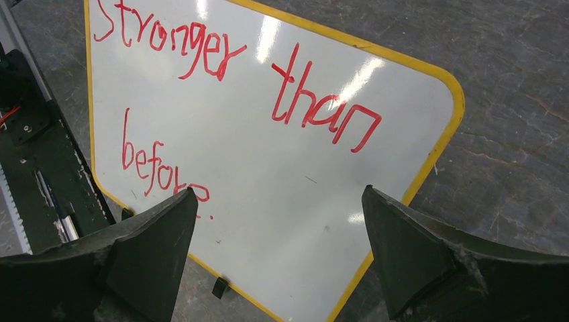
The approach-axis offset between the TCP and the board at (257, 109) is 10cm.
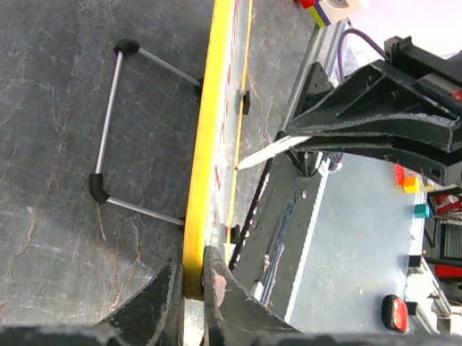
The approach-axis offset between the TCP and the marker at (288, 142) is 16cm.
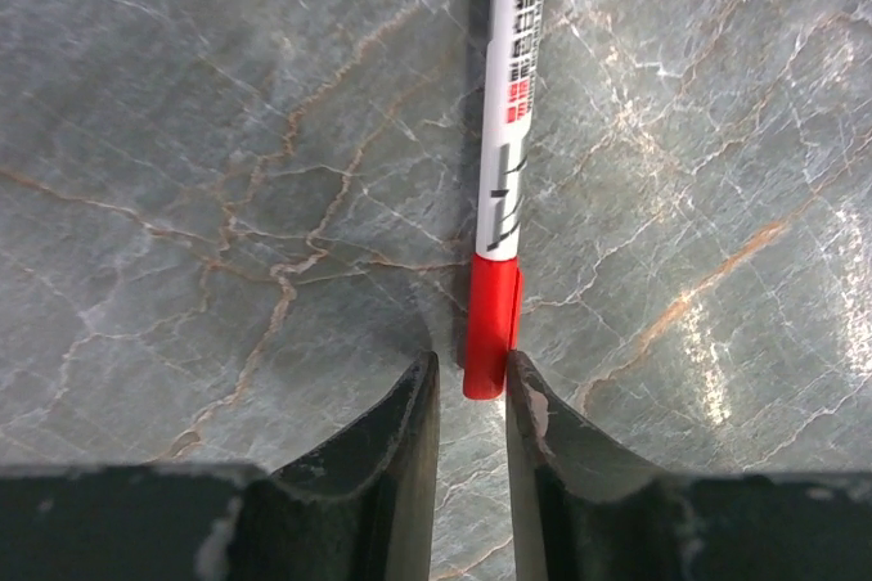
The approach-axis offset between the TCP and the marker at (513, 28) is 4cm.
